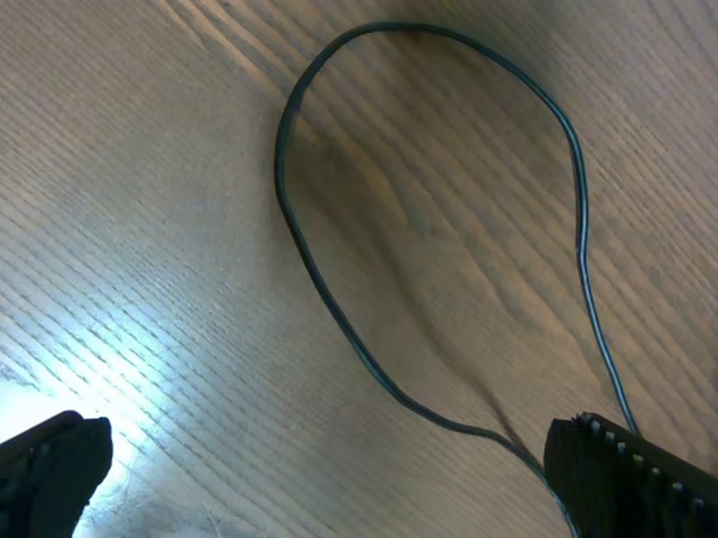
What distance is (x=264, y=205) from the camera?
0.815 feet

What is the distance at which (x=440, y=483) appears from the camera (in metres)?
0.282

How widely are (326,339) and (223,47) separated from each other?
0.159 meters

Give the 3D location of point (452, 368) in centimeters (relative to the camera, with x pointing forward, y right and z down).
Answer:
(27.9, 5.2, 5.6)

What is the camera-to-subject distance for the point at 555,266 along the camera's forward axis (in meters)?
0.290

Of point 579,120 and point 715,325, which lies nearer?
point 579,120

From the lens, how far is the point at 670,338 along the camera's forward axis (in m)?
0.312

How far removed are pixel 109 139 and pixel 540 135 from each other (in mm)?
231

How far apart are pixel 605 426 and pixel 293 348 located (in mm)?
187

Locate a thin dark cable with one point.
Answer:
[581, 195]

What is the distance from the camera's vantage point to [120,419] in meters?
0.238

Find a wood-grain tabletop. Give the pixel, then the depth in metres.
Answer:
(27, 165), 0.221 metres

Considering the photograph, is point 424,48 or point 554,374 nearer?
point 424,48

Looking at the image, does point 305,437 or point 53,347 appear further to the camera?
point 305,437

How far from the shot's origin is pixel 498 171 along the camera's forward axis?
278 millimetres

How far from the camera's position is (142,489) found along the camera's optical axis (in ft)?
0.797

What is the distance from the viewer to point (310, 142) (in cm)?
25.2

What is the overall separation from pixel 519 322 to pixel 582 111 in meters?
0.128

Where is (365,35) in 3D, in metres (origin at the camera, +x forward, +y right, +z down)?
(0.256, 0.003, -0.123)
